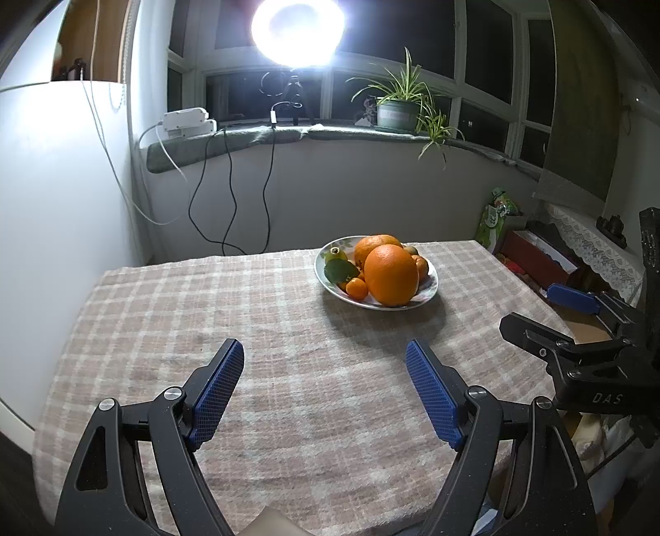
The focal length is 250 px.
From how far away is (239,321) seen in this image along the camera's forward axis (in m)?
0.301

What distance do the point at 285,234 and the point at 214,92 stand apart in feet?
3.389

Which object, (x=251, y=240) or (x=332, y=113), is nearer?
(x=251, y=240)

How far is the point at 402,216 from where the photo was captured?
0.789 meters

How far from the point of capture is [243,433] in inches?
7.24

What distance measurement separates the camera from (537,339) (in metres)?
0.103

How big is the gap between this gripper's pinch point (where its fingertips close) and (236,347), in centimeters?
4.7

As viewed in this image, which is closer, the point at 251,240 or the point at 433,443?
the point at 433,443

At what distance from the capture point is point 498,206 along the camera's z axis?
30.47 inches

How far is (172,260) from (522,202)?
140.9 cm

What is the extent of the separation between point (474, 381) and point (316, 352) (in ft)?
0.604

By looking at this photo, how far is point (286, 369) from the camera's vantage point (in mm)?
250

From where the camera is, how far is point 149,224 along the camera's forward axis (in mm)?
595

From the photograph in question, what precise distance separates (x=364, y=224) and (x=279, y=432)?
0.673 meters

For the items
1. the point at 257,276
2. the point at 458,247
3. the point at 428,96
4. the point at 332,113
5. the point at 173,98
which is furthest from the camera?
the point at 332,113

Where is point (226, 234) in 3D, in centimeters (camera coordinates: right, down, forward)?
(-27.3, -10.7, 65.8)

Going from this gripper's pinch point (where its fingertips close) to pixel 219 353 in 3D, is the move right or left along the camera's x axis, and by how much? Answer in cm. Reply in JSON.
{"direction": "left", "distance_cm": 4.4}

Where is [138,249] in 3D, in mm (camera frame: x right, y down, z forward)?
(-509, -66, 555)

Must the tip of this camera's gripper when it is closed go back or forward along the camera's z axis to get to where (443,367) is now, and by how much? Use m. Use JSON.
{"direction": "back", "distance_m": 0.041}

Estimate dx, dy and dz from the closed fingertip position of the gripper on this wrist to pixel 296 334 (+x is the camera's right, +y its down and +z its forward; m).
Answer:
(-0.033, 0.036, 0.160)

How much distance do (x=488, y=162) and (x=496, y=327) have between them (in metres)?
0.743

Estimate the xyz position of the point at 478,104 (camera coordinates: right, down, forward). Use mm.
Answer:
(1090, -1200, 1256)

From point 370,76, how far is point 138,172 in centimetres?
126.6

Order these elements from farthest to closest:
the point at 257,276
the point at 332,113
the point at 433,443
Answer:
the point at 332,113, the point at 257,276, the point at 433,443

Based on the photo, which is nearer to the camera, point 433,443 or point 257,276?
point 433,443

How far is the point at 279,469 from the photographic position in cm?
15.9

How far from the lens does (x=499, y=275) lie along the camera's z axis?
0.411m
